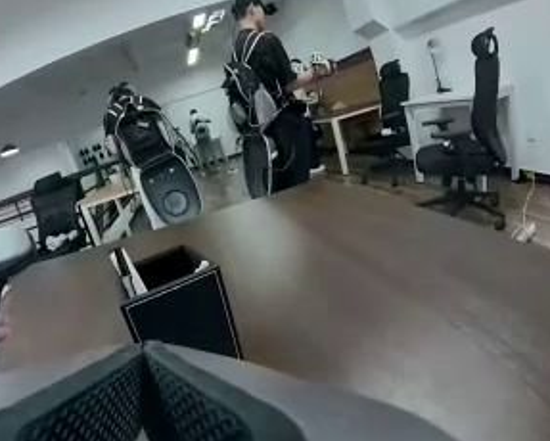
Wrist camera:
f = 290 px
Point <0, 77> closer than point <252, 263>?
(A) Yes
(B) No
(B)

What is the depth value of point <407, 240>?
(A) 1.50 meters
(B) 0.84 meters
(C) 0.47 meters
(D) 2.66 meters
(C)

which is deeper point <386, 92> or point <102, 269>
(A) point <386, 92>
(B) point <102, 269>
(A)

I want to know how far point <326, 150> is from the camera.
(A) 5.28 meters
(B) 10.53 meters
(A)

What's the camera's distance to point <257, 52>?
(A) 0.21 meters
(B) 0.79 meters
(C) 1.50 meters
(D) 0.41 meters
(C)

